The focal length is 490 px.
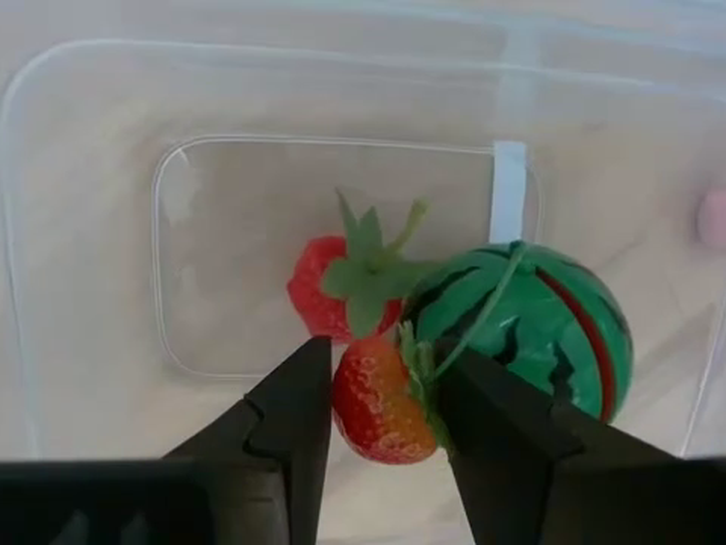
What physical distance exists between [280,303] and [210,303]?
0.022 meters

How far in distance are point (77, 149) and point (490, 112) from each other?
0.411 ft

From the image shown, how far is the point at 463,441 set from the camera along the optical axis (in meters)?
0.088

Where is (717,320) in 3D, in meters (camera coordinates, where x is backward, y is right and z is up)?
(-0.209, 0.148, -0.020)

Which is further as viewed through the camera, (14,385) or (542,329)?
(14,385)

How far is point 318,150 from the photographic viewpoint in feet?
0.492

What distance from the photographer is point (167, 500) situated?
0.034 meters

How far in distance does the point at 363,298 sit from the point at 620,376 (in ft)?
0.224

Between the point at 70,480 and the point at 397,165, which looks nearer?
the point at 70,480

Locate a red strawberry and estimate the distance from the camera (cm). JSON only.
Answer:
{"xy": [327, 288], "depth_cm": 14.2}

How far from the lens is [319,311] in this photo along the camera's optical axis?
0.144 m

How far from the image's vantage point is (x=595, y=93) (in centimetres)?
16.8

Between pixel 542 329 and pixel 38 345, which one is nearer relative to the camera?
pixel 542 329

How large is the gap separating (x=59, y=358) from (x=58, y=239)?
0.122 ft

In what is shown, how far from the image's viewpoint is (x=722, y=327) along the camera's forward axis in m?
0.211

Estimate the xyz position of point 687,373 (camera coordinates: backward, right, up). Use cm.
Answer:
(-21.3, 13.8, -4.3)

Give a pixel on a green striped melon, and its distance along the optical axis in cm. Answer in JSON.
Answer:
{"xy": [536, 321], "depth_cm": 11.6}

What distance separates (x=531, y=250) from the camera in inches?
4.95

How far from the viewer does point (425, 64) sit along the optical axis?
152 millimetres
